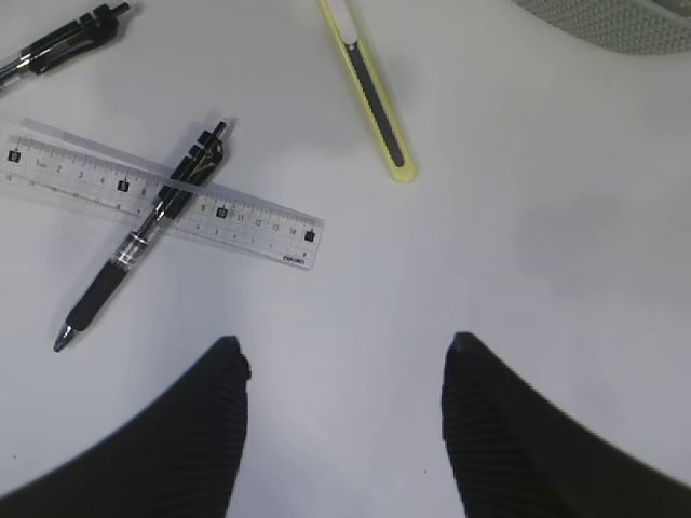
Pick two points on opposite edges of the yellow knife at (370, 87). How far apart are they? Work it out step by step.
Physical size: about 1.6 cm
Opposite edges: (356, 94), (382, 83)
Size in the image = sqrt((382 - 356)^2 + (94 - 83)^2) = 28 px
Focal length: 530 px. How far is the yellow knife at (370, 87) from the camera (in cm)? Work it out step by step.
Distance from the camera = focal length * physical size / size in the image = 530 * 1.6 / 28 = 30.3 cm
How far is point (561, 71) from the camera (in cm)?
31.3
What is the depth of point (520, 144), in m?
0.313
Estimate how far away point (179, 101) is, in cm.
28.5
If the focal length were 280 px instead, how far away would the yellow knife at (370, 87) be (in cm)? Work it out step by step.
Distance from the camera = focal length * physical size / size in the image = 280 * 1.6 / 28 = 16.0 cm
